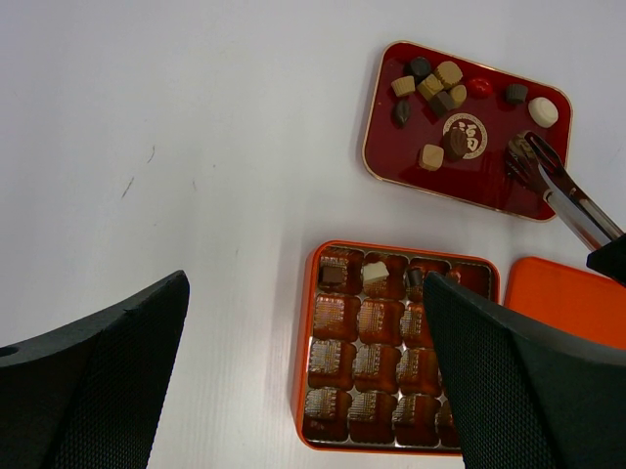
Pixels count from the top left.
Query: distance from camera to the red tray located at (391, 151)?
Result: I'd estimate 42.4 centimetres.
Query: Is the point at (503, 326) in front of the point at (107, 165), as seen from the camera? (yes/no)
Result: Yes
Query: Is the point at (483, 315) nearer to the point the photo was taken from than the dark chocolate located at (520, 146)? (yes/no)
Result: Yes
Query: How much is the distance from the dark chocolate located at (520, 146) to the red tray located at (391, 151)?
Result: Roughly 14.3 centimetres.
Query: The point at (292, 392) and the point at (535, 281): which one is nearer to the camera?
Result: Looks like the point at (292, 392).
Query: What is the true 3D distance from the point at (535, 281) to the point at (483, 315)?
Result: It comes to 38.8 centimetres.
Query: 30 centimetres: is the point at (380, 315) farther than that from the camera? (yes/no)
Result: Yes
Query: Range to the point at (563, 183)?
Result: 37.1 centimetres, roughly.
